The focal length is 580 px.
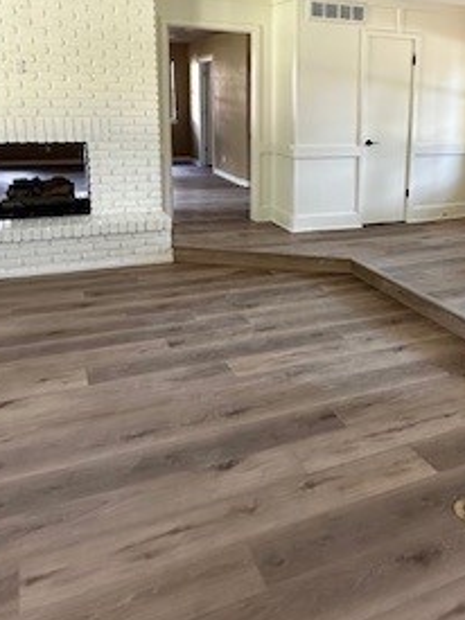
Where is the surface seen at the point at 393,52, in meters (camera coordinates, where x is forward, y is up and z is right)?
(5.58, 2.75, 1.72)

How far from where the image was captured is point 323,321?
13.1 ft

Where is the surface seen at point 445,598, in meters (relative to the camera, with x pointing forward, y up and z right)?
(1.88, -0.88, 0.68)

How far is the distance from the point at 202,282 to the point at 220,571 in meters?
3.00

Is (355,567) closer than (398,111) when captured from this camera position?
Yes

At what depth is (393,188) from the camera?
6130 millimetres

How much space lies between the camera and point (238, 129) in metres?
8.29

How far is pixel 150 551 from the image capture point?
2.19 m

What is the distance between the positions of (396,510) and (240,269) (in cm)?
323

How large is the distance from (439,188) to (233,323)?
12.0ft

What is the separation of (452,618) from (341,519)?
512 mm

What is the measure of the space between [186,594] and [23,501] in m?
0.81

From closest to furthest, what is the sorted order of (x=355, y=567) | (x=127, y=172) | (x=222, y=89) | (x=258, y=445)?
(x=355, y=567) < (x=258, y=445) < (x=127, y=172) < (x=222, y=89)

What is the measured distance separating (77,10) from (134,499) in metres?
4.21

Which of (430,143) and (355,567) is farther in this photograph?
(430,143)

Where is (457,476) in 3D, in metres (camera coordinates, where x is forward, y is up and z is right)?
(2.39, -0.67, 0.94)

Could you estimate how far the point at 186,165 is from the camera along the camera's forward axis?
416 inches

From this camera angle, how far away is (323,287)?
15.4 feet

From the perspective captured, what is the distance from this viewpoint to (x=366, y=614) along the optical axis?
1.86 metres

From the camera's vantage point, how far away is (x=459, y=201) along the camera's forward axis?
256 inches

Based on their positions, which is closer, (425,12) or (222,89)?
(425,12)

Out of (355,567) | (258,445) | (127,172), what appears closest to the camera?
(355,567)

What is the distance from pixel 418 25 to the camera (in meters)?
5.55
